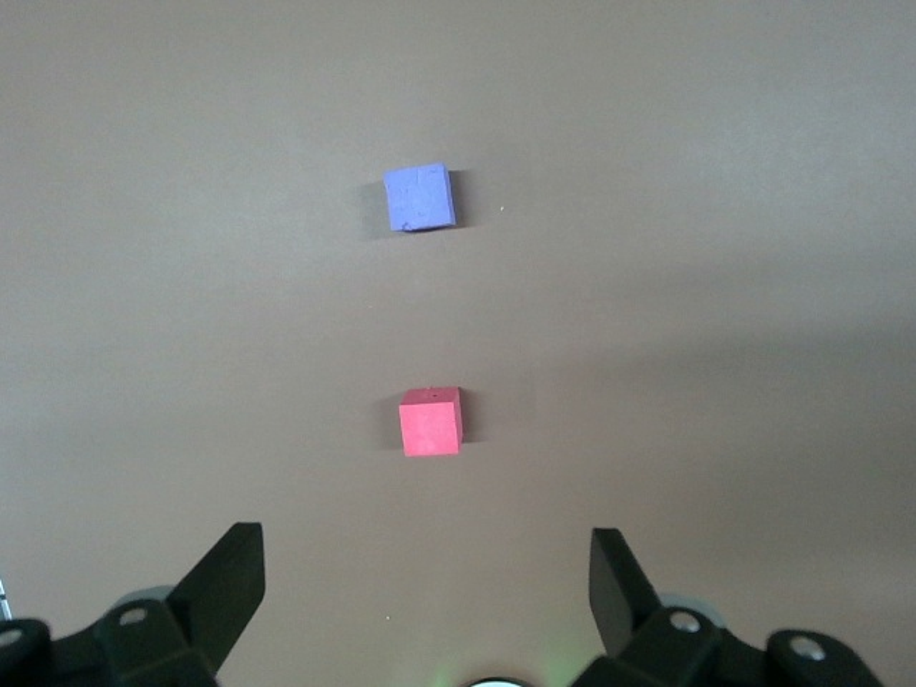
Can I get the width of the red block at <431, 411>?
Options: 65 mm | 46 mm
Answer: 65 mm
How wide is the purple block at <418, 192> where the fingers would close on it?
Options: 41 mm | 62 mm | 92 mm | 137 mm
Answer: 62 mm
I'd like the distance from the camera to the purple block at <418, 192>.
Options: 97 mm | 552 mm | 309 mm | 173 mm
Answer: 552 mm
